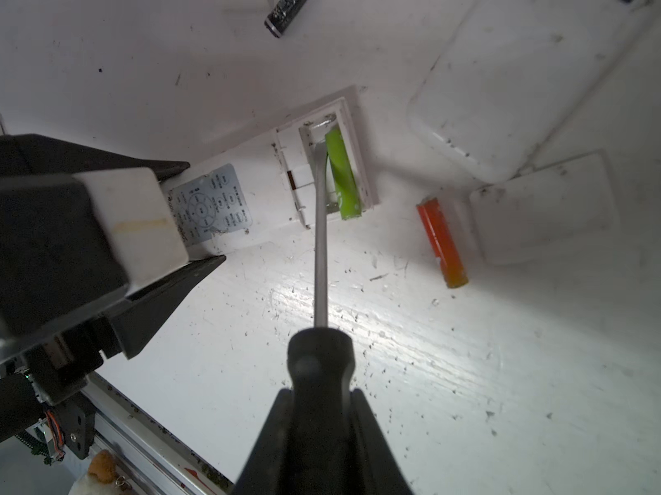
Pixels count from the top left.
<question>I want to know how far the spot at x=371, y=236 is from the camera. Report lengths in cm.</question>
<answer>It's 15.7 cm away.</answer>
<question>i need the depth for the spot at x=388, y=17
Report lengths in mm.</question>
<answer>It's roughly 136 mm from the lens.</answer>
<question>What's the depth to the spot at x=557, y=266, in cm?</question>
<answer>Maybe 12.8 cm.</answer>
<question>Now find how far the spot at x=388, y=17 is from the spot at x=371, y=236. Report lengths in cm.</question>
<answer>Roughly 10.2 cm in a straight line.</answer>
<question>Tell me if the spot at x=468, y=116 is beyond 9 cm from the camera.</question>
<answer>yes</answer>
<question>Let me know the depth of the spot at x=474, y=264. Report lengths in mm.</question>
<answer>Approximately 140 mm.</answer>
